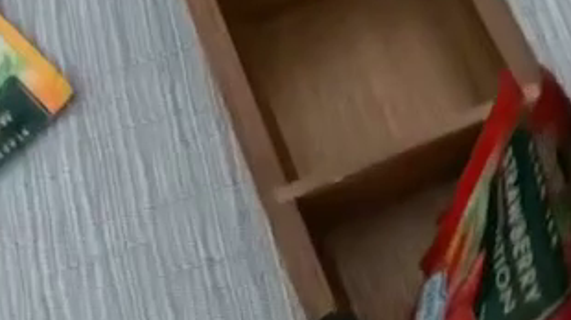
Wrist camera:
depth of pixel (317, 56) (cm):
21.1
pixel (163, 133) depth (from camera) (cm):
22.0
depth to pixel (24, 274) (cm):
21.5
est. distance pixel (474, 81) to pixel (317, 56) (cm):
5.5
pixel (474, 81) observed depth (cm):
19.0
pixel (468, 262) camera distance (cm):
11.6
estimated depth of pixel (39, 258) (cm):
21.6
